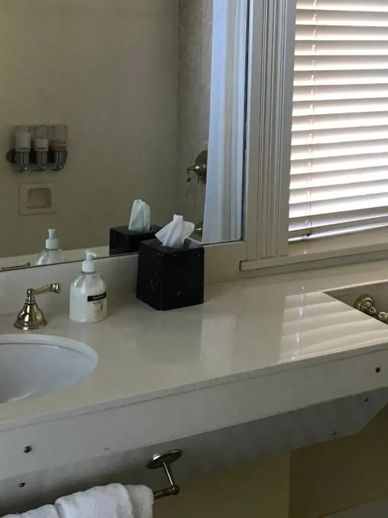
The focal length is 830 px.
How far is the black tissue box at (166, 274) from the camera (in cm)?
180.6
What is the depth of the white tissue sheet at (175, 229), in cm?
183.9
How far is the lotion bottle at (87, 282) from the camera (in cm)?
170.6
